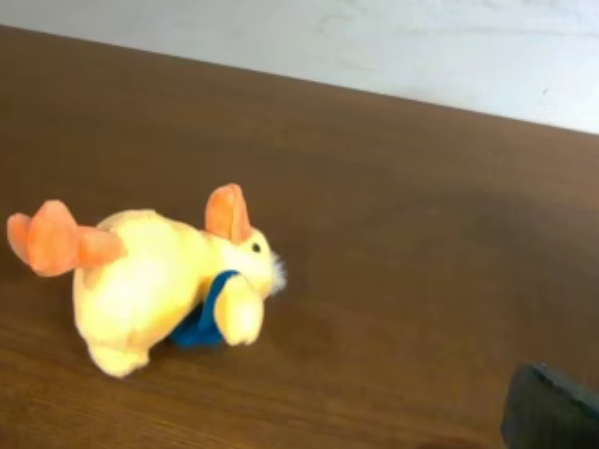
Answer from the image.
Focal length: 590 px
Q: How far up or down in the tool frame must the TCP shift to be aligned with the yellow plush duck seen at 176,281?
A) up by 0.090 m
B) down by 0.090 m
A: B
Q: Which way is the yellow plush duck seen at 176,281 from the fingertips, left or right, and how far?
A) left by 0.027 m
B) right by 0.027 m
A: A
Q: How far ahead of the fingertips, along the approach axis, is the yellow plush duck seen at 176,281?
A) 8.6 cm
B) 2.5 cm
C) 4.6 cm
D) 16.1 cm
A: D
